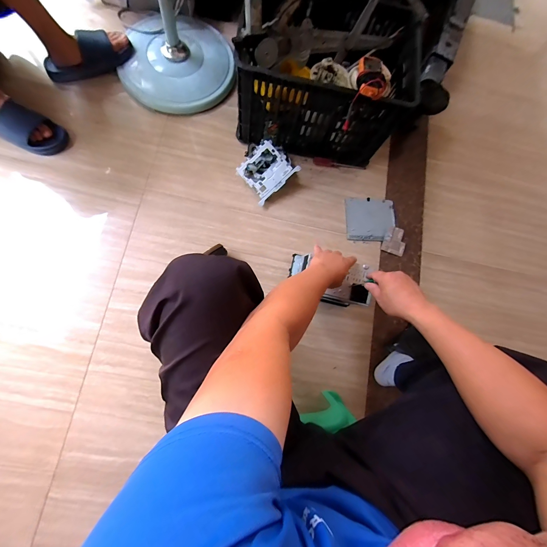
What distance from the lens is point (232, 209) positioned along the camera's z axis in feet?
2.887

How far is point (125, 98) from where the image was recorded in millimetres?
909

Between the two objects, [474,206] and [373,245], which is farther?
[474,206]

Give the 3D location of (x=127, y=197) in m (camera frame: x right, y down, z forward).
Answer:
(-0.463, -0.242, 0.838)

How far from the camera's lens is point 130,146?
2.855 ft

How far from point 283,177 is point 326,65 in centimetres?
31.0

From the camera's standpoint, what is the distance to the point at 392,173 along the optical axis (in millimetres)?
995

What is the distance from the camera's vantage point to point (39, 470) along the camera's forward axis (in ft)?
2.200

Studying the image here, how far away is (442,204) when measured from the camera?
1.017 m

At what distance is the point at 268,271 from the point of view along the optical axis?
2.740ft

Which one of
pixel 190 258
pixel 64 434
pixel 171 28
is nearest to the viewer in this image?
pixel 190 258

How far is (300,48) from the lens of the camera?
2.309 ft

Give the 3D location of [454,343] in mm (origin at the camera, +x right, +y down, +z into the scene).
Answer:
(275, 107, 403)

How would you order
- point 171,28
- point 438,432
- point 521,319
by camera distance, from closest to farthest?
1. point 438,432
2. point 171,28
3. point 521,319

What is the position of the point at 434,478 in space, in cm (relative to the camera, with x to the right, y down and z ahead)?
(24.3, 31.1, 40.0)

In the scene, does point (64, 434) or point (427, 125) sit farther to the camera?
point (427, 125)

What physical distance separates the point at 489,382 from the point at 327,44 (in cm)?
88.5

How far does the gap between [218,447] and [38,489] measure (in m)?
0.844

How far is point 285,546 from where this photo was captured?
15.2 cm

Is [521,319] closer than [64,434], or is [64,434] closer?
[64,434]

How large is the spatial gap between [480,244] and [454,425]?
2.820 feet

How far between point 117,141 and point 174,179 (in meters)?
0.228

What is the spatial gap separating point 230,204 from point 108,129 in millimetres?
474
